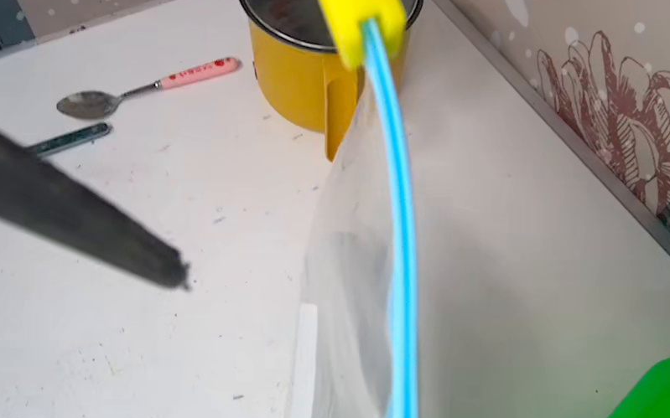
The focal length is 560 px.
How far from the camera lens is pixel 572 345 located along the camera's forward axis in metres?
0.488

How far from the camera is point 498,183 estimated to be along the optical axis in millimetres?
576

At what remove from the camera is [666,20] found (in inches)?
19.64

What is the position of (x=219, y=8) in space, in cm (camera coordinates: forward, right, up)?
(69.0, -13.1, 22.0)

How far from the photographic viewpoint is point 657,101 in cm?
53.8

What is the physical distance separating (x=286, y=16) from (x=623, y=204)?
0.394 metres

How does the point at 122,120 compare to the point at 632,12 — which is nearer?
the point at 632,12

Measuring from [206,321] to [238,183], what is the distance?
134mm

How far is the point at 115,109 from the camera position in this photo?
606 millimetres

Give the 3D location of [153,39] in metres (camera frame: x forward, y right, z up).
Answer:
(0.660, -0.197, 0.176)

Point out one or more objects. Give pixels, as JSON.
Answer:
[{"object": "blue zipper strip", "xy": [400, 290]}]

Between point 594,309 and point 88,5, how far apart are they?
658 millimetres

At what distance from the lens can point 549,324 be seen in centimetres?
49.7

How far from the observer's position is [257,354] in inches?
18.88

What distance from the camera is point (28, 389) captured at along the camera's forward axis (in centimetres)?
46.4

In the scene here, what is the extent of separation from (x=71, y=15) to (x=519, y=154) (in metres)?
0.551

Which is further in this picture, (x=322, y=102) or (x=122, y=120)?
(x=122, y=120)
